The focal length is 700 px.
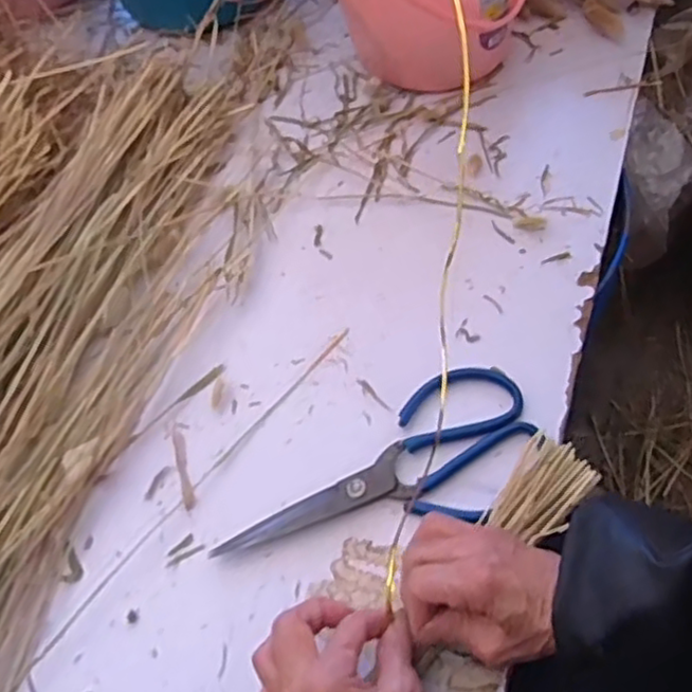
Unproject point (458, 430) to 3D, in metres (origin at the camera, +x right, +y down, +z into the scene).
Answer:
(0.087, 0.061, 0.530)

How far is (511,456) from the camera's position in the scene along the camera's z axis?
0.509 metres

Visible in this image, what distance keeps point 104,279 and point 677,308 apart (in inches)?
29.71

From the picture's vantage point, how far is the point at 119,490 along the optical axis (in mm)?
560

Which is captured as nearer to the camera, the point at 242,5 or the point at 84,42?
the point at 242,5

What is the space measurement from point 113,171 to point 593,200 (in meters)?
0.421

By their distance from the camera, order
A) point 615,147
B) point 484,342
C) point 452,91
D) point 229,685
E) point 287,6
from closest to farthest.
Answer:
point 229,685 < point 484,342 < point 615,147 < point 452,91 < point 287,6

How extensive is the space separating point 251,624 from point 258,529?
5.7 cm

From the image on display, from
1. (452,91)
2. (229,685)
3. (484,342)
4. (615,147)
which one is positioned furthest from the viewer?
(452,91)

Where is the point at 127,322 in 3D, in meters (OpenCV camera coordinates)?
(-0.161, -0.024, 0.614)

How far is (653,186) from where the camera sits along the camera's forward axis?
0.668 m

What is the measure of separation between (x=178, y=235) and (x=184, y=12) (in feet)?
0.958

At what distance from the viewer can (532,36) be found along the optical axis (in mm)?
715

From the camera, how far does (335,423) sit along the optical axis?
1.803 ft

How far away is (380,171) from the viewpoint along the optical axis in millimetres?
661

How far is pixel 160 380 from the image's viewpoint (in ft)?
1.952

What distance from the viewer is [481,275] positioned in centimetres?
58.6

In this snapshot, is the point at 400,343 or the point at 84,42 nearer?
the point at 400,343

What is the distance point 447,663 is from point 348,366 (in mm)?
220

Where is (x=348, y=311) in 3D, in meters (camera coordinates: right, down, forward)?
(0.007, -0.031, 0.597)

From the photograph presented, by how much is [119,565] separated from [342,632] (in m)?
0.182

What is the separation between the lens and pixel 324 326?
59.4 cm

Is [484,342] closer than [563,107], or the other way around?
[484,342]
